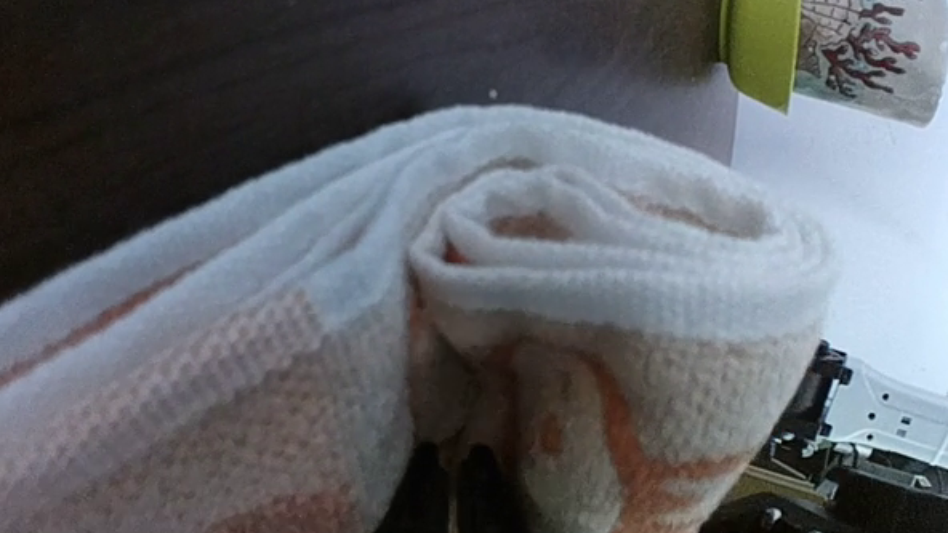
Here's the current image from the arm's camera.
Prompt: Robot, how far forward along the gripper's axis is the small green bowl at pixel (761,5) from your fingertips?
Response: approx. 9.0 inches

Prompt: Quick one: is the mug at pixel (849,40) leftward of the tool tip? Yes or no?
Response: no

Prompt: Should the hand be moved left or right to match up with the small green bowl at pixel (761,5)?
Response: right

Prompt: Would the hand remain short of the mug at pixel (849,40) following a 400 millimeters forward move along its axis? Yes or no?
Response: no

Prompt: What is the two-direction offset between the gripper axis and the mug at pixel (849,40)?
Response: 9.0 inches to the right, 2.5 inches up

